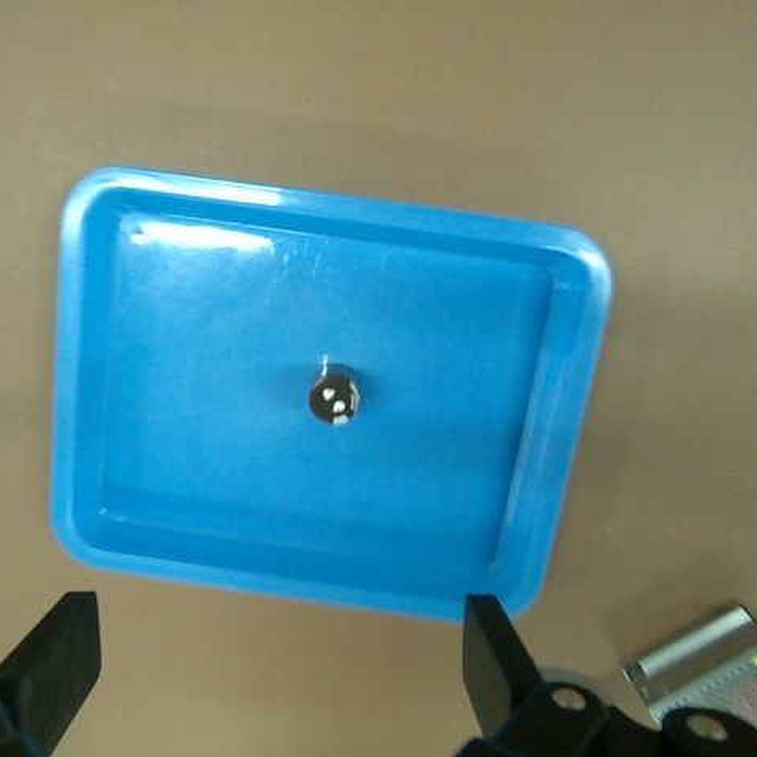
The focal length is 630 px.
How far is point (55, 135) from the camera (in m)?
0.389
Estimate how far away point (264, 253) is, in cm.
40.1
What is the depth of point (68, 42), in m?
0.377
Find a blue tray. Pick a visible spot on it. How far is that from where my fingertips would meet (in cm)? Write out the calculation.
Where the fingertips would meet: pixel (281, 628), depth ≈ 16.4 cm
Blue tray: pixel (209, 296), depth ≈ 40.8 cm
Forward = object depth - fingertip depth = 40.8 - 16.4 = 24.4 cm
Right of the fingertips ≈ -6.2 cm
Down from the fingertips ≈ -12.5 cm
Distance = √(forward² + right² + down²) = √(24.4² + (-6.2)² + (-12.5)²) = 28.1 cm
